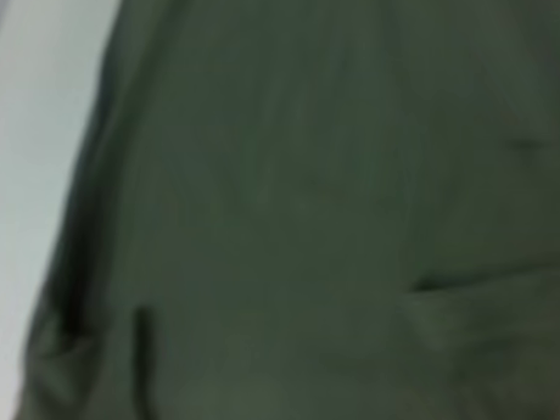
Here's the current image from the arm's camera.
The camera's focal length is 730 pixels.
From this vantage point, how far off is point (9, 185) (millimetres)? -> roughly 715 millimetres
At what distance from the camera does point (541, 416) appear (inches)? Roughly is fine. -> roughly 9 inches
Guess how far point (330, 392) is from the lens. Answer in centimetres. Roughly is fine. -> roughly 30 centimetres
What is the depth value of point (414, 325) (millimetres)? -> roughly 281 millimetres
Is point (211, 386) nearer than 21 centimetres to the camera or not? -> no
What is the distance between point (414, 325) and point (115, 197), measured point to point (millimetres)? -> roughly 292 millimetres
